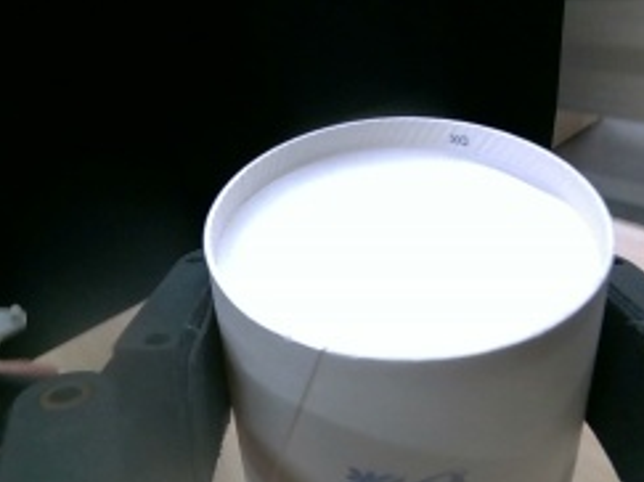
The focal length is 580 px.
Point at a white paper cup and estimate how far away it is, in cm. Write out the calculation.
Location: (406, 234)
Endpoints: (223, 341), (594, 341)
Size in pixels = 594 − 223 = 371 px
True size ≈ 4.8 cm
Distance = focal length × true size / size in pixels = 580 × 4.8 / 371 = 7.5 cm
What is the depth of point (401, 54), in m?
0.968
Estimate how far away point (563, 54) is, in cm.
173.6
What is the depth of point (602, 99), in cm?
171.0
